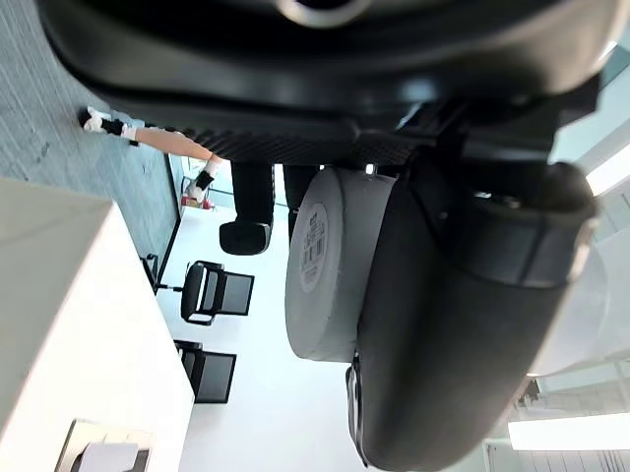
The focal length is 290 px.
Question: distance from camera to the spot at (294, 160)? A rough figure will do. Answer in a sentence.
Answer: From where the picture was taken, the spot at (294, 160) is about 10 centimeters away.

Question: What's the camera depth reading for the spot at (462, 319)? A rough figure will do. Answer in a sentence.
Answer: The z-distance from the camera to the spot at (462, 319) is 5 centimeters.

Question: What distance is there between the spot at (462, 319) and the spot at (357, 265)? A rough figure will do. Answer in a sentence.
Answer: As the crow flies, the spot at (462, 319) to the spot at (357, 265) is 3 centimeters.

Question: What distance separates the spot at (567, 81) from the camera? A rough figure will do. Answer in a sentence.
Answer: The estimated depth of the spot at (567, 81) from the camera is 4 centimeters.

